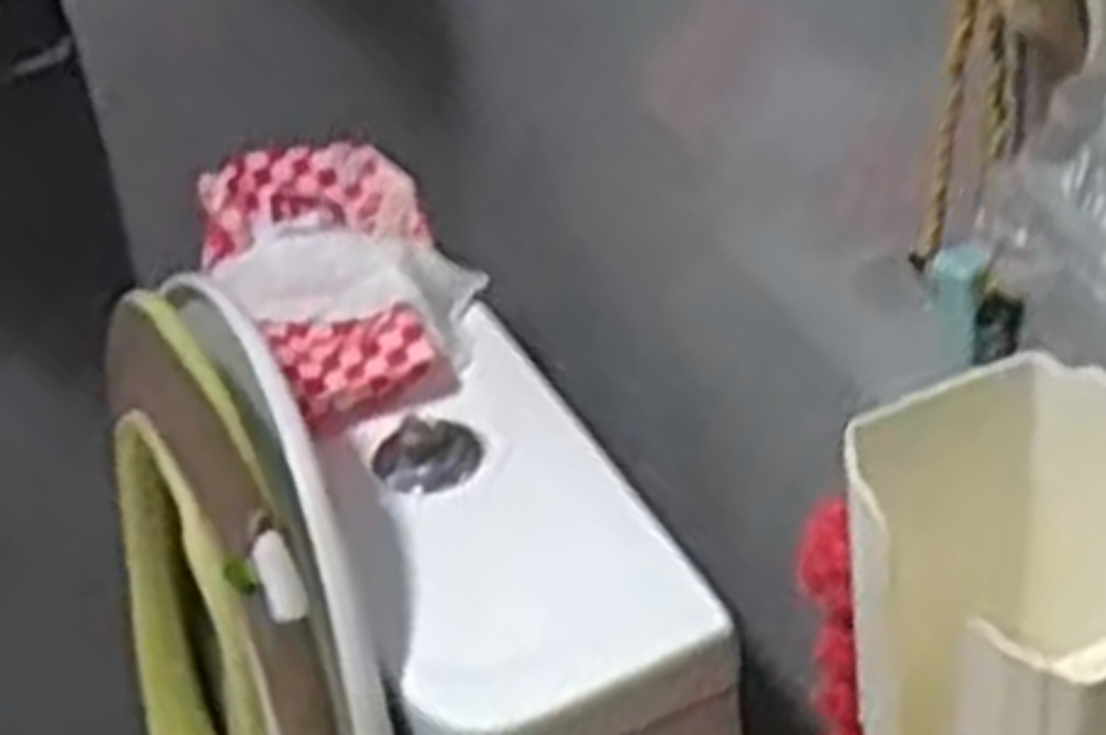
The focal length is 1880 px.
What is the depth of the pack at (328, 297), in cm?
101.6
